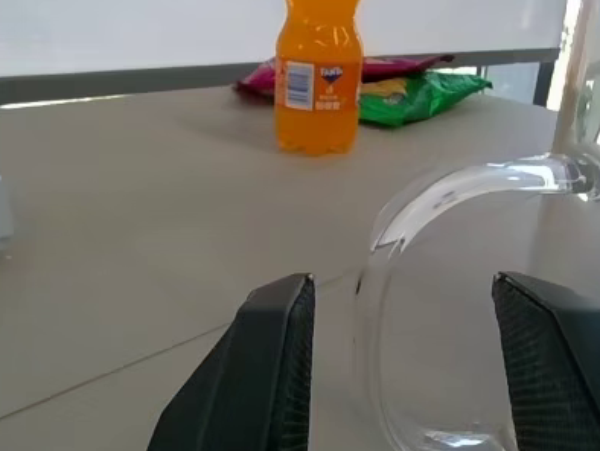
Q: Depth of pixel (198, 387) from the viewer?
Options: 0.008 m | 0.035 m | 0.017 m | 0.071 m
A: 0.071 m
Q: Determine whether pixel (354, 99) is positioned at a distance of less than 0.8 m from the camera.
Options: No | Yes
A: Yes
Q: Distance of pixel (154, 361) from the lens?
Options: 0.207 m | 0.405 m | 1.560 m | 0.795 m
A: 0.207 m
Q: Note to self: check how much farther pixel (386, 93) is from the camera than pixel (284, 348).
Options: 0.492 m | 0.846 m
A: 0.492 m
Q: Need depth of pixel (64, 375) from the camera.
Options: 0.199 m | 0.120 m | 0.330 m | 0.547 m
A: 0.199 m
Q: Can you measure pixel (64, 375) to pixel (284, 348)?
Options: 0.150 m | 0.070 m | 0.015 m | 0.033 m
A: 0.150 m
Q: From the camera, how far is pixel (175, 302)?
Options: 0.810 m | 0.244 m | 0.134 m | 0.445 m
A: 0.244 m
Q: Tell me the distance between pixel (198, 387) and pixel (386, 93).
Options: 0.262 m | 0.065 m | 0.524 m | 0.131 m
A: 0.524 m
